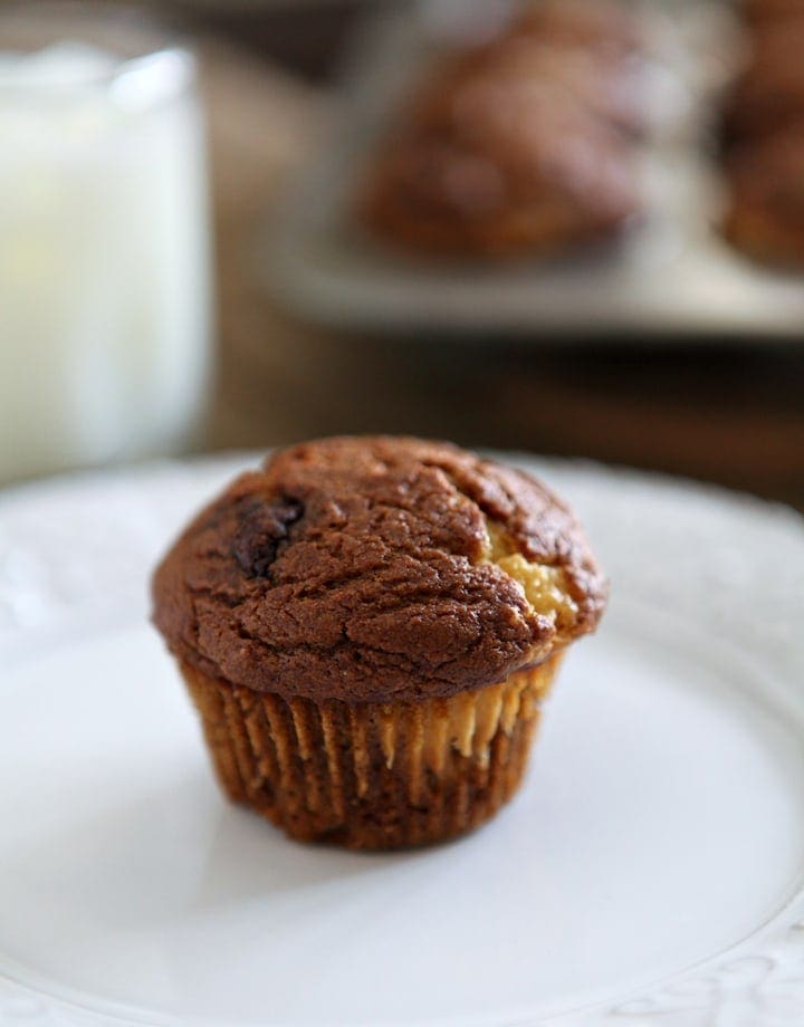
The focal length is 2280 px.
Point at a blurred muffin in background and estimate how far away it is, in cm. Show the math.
Location: (503, 176)
Opposite edges: (362, 197), (632, 161)
Span in the image = √((632 − 362)² + (197 − 161)²) = 272 px
Actual span ≈ 7.1 cm
Depth = focal length × actual span / span in the image = 2280 × 7.1 / 272 = 59.5 cm
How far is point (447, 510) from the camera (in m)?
0.348
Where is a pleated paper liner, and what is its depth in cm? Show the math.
Location: (373, 757)
Opposite edges: (212, 757), (527, 757)
Span in the image = 527 − 212 = 315 px
Actual span ≈ 4.9 cm
Depth = focal length × actual span / span in the image = 2280 × 4.9 / 315 = 35.5 cm
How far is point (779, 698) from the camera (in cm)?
38.2
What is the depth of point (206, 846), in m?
0.357
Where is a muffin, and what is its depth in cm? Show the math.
Location: (374, 635)
Opposite edges: (210, 749), (562, 505)
Span in the image = √((562 − 210)² + (749 − 505)²) = 428 px
Actual span ≈ 6.6 cm
Depth = focal length × actual span / span in the image = 2280 × 6.6 / 428 = 35.2 cm
